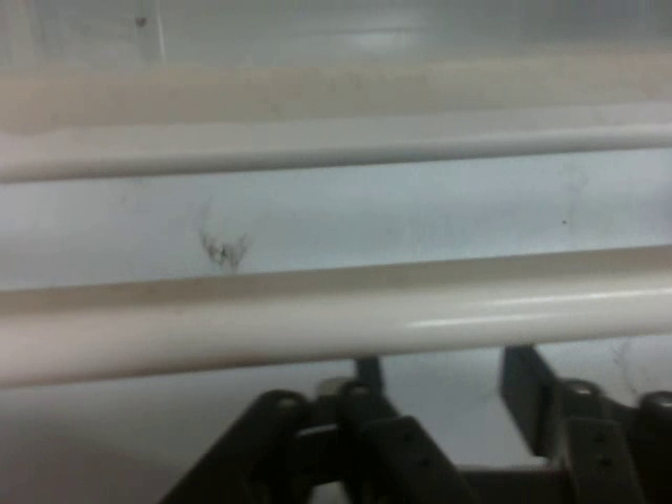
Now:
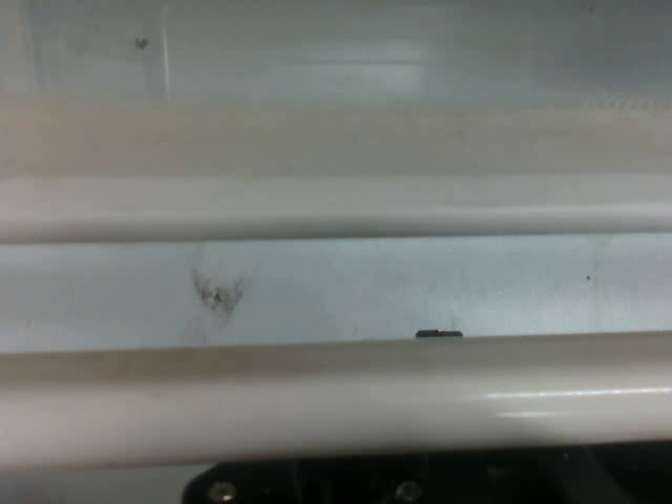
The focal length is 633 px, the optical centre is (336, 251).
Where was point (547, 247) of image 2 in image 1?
[526, 196]
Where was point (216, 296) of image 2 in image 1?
[223, 252]
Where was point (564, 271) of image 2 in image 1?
[542, 217]
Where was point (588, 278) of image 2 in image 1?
[564, 222]
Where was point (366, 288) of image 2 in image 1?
[361, 241]
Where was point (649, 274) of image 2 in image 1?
[621, 217]
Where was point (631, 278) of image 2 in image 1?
[605, 221]
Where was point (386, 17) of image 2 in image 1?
out of view
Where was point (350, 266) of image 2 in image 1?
[344, 221]
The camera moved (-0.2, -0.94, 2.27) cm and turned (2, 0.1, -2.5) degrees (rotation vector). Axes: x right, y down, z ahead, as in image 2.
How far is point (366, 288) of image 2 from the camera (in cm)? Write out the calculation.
Match in image 1: (361, 241)
Lens distortion: small
Without the rotation = (361, 241) rotated by (-2, -0.1, 2.5) degrees = (360, 264)
Disparity in y = 264 - 288 = -24 px
Pixels from centre = 264 - 251 = 13 px
Depth = (focal length * move down - pixels from centre * move ahead) / disparity = (633 * (-0.94) - 13 * 2.27) / (-24) = (-595.02 - 29.51) / (-24) = -624.53 / (-24) = 26.0 cm
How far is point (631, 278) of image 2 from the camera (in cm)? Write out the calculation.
Match in image 1: (605, 221)
Lens distortion: small
Without the rotation = (605, 221) rotated by (-2, -0.1, 2.5) degrees = (604, 255)
Disparity in x = 604 - 631 = -27 px
Pixels from centre = 604 - 336 = 268 px
Depth = (focal length * move right - pixels from centre * move ahead) / disparity = (633 * (-0.2) - 268 * 2.27) / (-27) = (-126.6 - 608.36) / (-27) = -734.96 / (-27) = 27.2 cm
